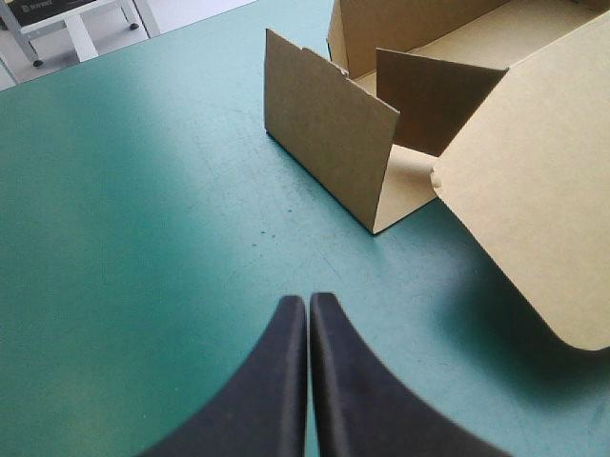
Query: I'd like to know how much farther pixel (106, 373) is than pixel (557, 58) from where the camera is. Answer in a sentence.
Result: Pixel (106, 373) sits 5.7 centimetres further back.
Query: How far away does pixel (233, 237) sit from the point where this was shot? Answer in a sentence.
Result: Pixel (233, 237) sits about 38.6 centimetres away.
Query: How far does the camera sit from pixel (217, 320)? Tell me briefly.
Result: Around 33.4 centimetres.
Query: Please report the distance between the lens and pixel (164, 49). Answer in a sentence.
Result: The camera is 64.4 centimetres from pixel (164, 49).
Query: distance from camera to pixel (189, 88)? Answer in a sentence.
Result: It's about 56.4 centimetres away.
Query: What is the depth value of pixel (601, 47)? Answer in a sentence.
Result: It's roughly 26.1 centimetres from the lens.
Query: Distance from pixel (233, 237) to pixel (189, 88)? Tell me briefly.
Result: 25.6 centimetres
